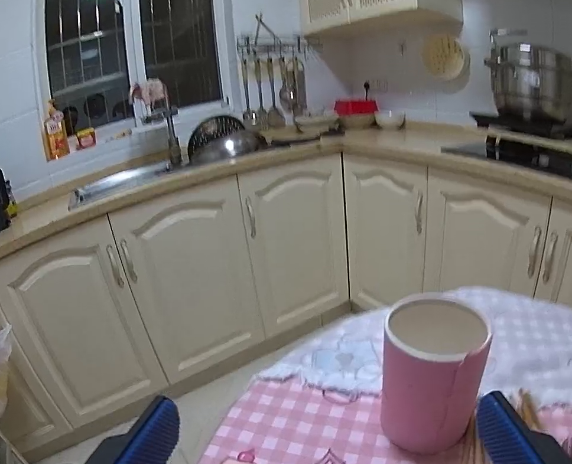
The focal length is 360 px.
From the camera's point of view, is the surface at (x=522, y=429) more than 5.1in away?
No.

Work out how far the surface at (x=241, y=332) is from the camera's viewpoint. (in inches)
Its depth is about 52.2in.

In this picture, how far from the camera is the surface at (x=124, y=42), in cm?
Maybe 138.8cm.

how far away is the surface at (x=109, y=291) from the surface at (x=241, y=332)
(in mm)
Best guess: 531mm.

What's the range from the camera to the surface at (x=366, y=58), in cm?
It's 180.1cm away.

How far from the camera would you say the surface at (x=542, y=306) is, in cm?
About 39.1cm from the camera.

